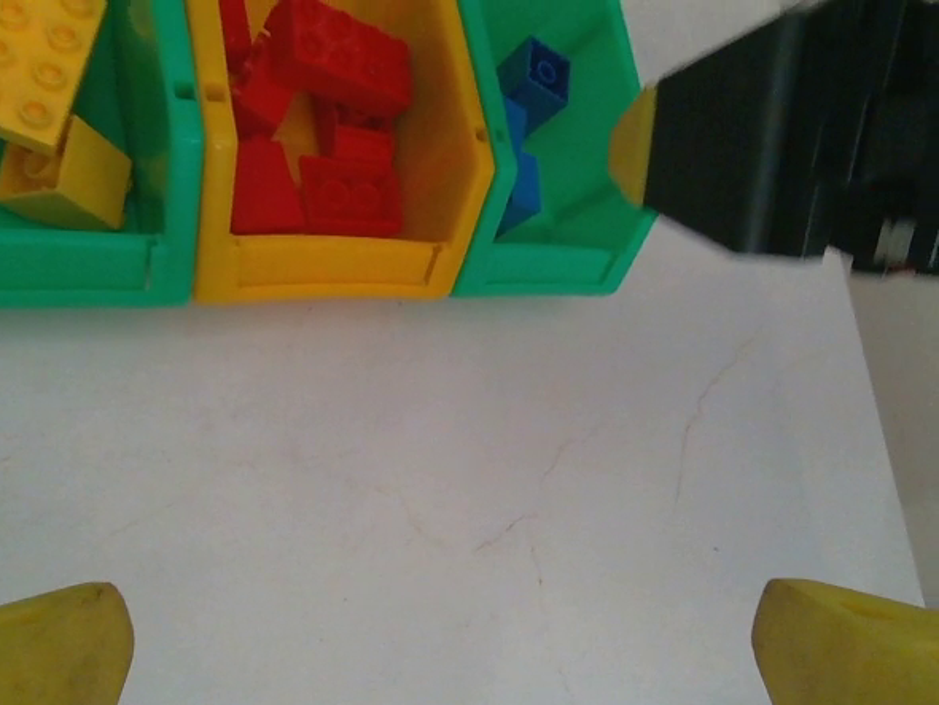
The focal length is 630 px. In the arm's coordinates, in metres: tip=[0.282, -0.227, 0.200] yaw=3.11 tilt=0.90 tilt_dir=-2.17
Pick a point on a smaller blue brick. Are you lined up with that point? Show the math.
Smaller blue brick: at (533, 75)
Spot straight below the gripper: (178, 580)
Gap right in the image ≈ 0.157 m
Gap up in the image ≈ 0.271 m
Image right, in the arm's axes = (cos(yaw), sin(yaw)) = (cos(3.11), sin(3.11)) = (-1.000, 0.032)
Image up, in the arm's axes = (-sin(yaw), cos(yaw)) = (-0.032, -1.000)
Move = gap right * image right + gap up * image up = 0.157 * (-1.000, 0.032) + 0.271 * (-0.032, -1.000) = (-0.166, -0.266) m
Target = tip + move = (0.282, -0.227) + (-0.166, -0.266) = (0.116, -0.493) m
Distance to move = sqrt((-0.166)^2 + (-0.266)^2) = 0.314 m
Lined up (within 0.02 m)? 0.314 >= 0.02, so no
